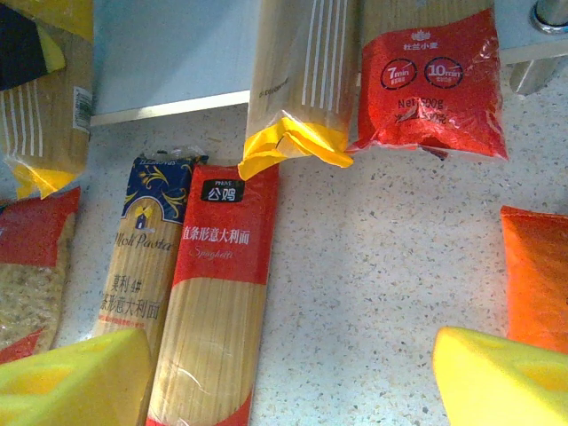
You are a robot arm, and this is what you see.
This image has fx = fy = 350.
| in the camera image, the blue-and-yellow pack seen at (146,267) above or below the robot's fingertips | above |
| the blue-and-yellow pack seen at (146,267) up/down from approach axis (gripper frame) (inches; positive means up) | -3.9 |
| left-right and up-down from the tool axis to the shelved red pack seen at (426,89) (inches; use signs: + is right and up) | [+3.0, +2.0] |
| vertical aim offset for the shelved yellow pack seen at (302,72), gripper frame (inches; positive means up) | +2.2 |
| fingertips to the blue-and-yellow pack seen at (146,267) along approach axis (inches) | 7.0 |
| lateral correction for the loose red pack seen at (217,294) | left |
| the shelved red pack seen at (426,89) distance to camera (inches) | 7.6 |
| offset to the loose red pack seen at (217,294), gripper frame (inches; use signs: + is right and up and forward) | [-2.2, -4.1, +5.9] |
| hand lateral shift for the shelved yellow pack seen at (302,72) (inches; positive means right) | +0.3 |
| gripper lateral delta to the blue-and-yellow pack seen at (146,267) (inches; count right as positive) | -4.8 |
